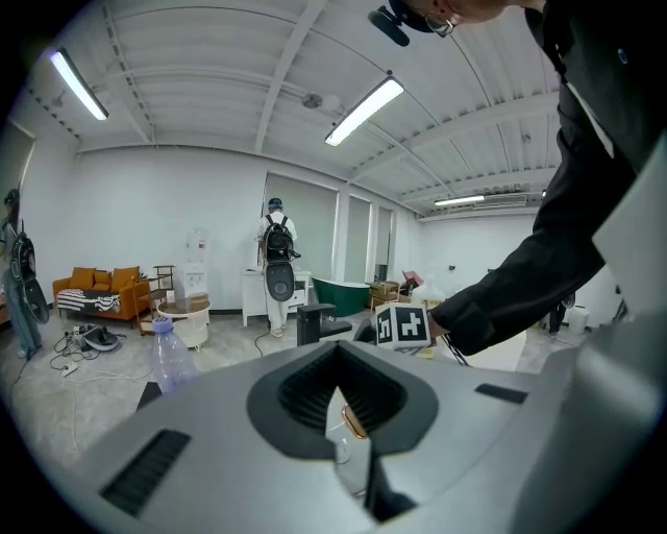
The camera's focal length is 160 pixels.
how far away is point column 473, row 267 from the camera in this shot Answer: Estimated at 127.8 in.
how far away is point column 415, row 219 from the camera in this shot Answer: Estimated at 173.7 in.
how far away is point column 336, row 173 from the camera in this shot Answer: Estimated at 110.7 in.
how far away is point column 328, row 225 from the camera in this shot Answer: Estimated at 123.7 in.
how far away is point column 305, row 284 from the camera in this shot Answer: Estimated at 93.7 in.
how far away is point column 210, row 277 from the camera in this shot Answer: Estimated at 79.8 in.
